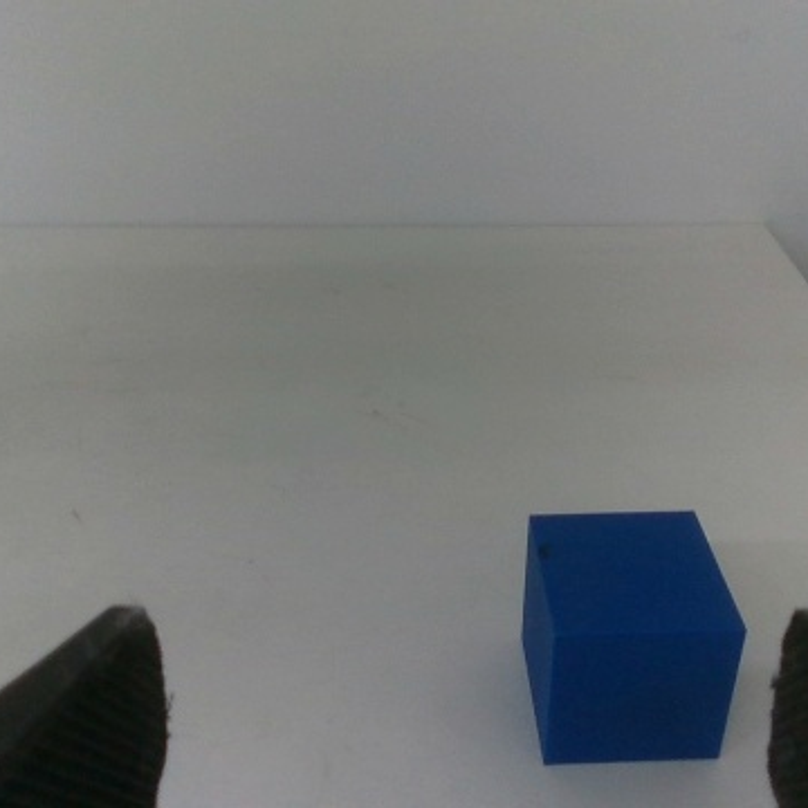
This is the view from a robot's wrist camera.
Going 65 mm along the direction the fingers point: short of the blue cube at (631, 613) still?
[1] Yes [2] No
1
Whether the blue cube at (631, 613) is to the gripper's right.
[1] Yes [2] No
1
